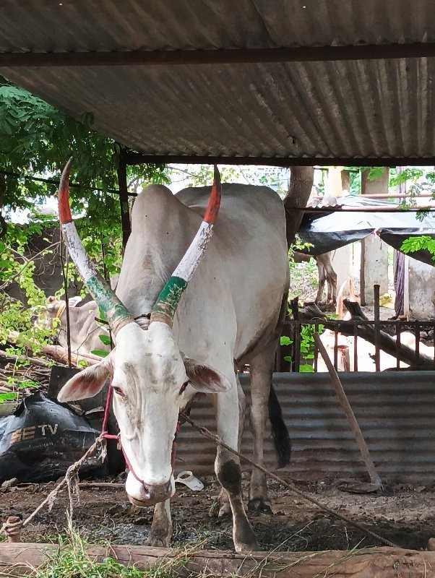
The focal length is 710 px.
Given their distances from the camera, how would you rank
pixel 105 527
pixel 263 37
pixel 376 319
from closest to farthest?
pixel 263 37 < pixel 105 527 < pixel 376 319

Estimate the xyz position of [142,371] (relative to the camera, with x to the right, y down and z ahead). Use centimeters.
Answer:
(-31, 34, 293)

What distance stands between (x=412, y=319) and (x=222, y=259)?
11.2 m

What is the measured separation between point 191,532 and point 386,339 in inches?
157

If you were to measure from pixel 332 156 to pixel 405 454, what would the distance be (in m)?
2.58

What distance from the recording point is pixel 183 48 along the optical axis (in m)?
3.37

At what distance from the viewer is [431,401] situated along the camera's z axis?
605 cm

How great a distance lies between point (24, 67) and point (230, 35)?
1.14 metres

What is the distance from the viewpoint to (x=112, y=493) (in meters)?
5.33

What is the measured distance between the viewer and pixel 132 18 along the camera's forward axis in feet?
10.2

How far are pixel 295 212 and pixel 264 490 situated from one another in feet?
9.59

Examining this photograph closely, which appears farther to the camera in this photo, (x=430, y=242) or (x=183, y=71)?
(x=430, y=242)

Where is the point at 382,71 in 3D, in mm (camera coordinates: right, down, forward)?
(844, -1114, 3609)

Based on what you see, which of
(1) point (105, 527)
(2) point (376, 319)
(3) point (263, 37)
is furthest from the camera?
(2) point (376, 319)

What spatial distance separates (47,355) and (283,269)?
4319 mm

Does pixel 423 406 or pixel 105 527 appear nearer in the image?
pixel 105 527

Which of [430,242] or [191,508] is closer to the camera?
[191,508]

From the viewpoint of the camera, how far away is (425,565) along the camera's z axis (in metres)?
2.55

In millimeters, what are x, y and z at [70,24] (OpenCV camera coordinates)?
(-668, -1199, 3205)

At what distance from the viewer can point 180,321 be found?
3.67 metres

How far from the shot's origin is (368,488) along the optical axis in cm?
559

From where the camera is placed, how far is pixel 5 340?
25.5 ft

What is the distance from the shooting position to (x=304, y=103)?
4.16m
